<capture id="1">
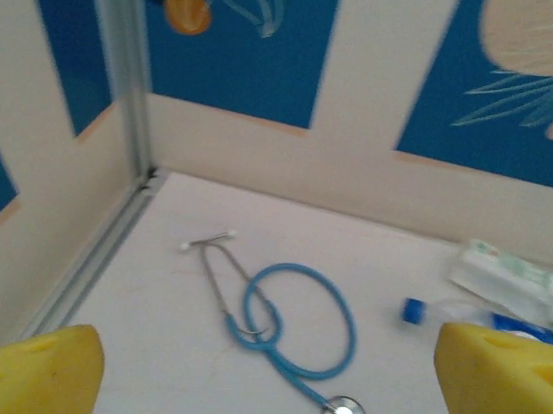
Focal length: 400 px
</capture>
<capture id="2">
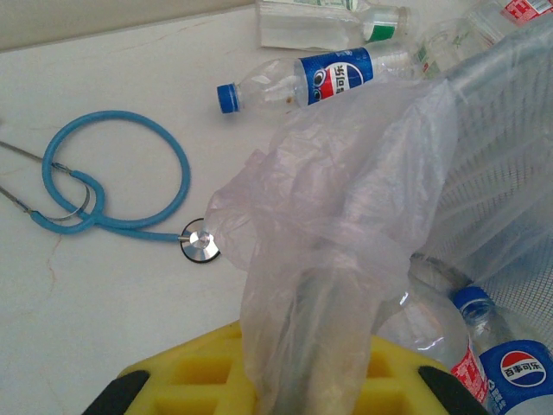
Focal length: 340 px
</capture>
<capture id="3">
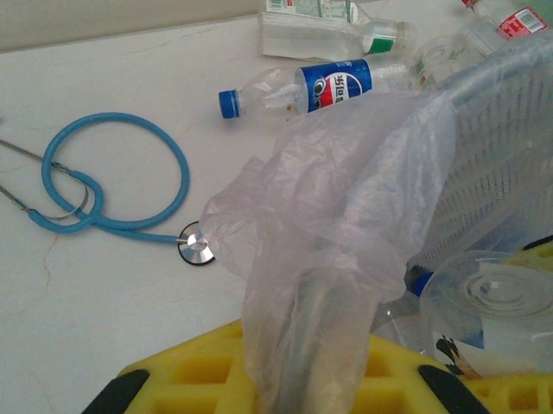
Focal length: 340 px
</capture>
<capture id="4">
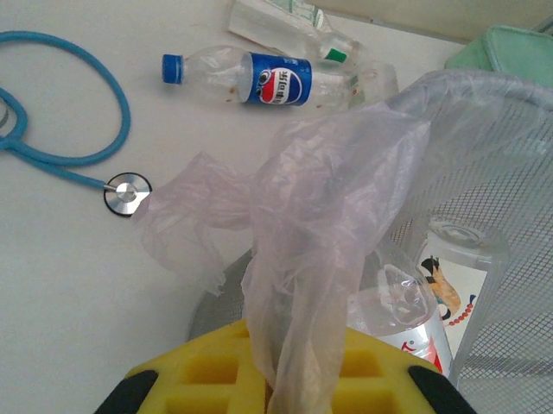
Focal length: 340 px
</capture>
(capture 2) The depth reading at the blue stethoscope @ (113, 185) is 37 cm.
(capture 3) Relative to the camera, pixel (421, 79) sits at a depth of 41 cm.
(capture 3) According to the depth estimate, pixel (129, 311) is 32 cm from the camera.
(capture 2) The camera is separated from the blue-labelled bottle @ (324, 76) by 36 cm.
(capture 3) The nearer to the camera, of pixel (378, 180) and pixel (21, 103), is pixel (378, 180).
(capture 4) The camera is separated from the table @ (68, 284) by 30 cm.
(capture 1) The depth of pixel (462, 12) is 44 cm.
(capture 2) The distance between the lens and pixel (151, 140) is 39 cm.
